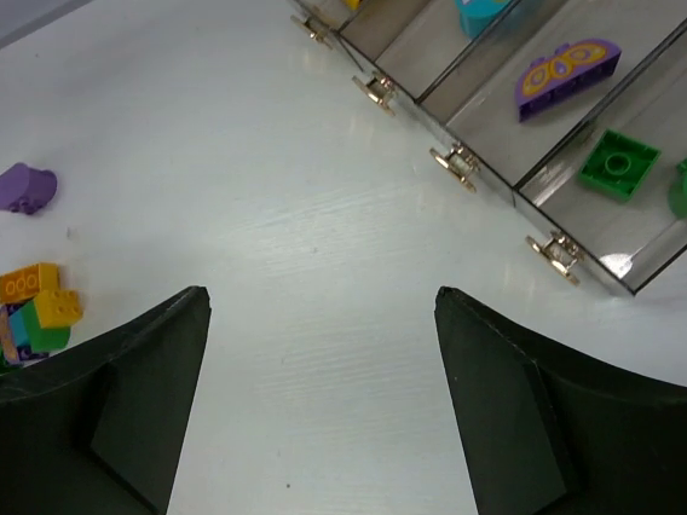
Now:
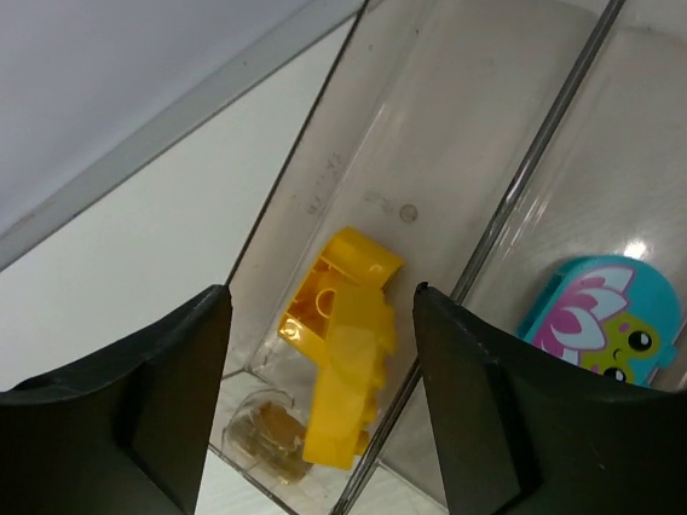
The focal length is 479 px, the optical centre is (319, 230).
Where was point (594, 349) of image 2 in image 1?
out of view
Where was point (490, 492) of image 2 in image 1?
on the gripper
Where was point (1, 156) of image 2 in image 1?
out of view
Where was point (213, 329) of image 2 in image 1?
on the gripper
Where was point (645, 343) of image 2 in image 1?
out of view
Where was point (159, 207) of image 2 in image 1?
out of view
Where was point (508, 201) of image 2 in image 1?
out of view
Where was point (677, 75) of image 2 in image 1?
out of view
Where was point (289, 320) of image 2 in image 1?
out of view
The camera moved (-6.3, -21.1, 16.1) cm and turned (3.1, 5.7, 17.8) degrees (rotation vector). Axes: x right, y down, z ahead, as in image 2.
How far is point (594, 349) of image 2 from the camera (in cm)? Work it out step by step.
In image 1: out of view, so can't triangulate
Estimated depth ≈ 16.4 cm
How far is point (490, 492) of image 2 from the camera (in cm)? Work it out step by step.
In image 1: it moves with the camera, so can't triangulate
Estimated depth ≈ 8.2 cm
